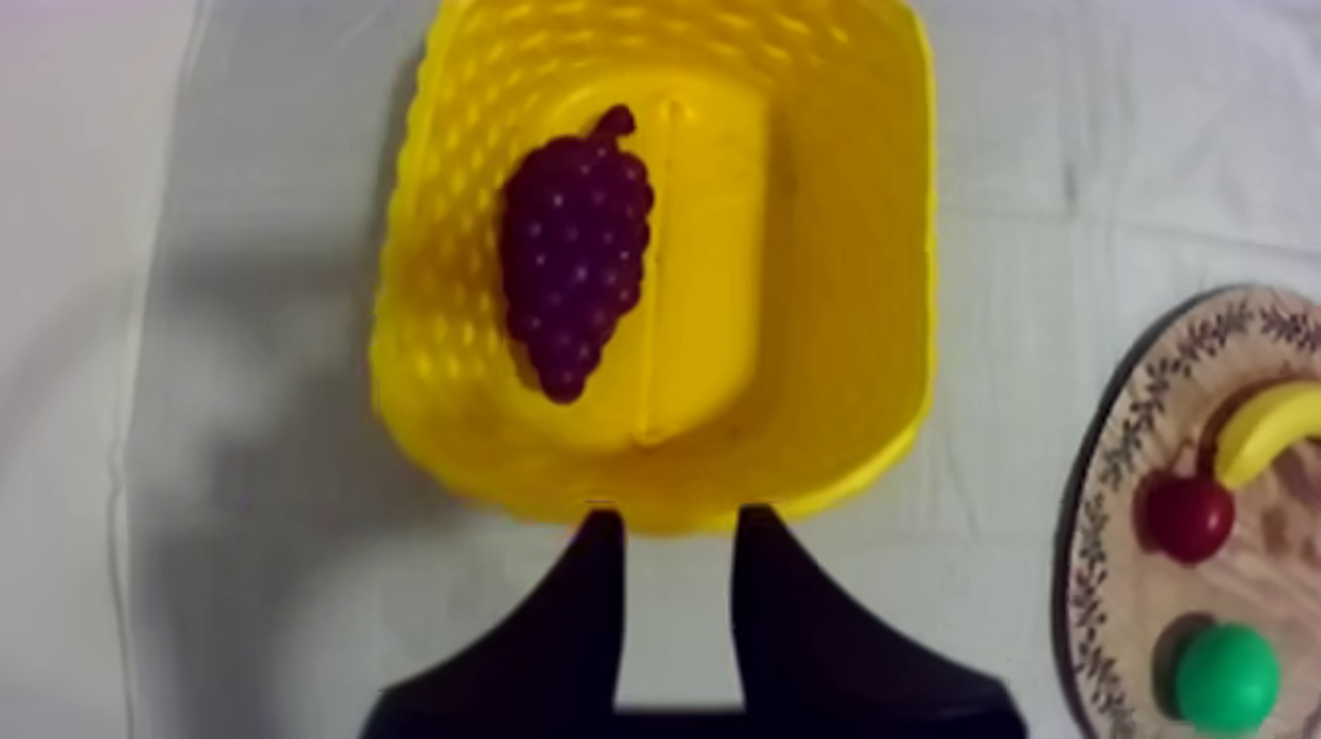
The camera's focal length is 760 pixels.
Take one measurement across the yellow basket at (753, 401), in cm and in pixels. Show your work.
Actual span ≈ 19.3 cm
Edges: (382, 266), (932, 266)
Span in the image = 932 - 382 = 550 px
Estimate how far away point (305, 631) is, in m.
0.352
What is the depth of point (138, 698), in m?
0.346
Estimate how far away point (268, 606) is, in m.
0.352
